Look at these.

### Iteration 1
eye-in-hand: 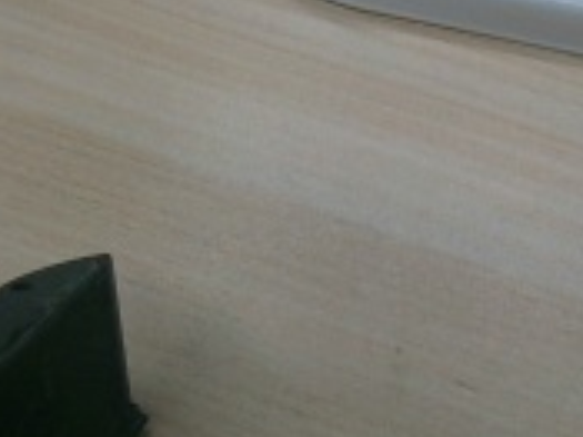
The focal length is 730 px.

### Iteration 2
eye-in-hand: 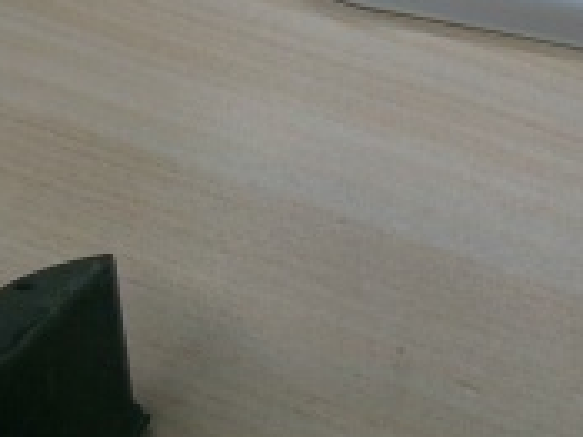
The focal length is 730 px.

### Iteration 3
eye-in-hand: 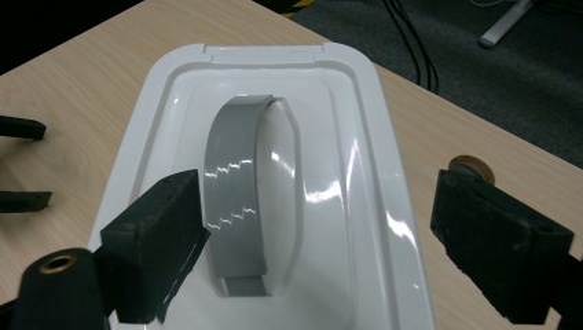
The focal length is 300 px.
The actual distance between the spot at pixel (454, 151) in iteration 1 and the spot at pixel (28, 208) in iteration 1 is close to three inches.
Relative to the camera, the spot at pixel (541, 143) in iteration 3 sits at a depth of forty-five inches.
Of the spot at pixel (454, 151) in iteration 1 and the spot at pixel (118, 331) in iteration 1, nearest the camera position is the spot at pixel (118, 331) in iteration 1.
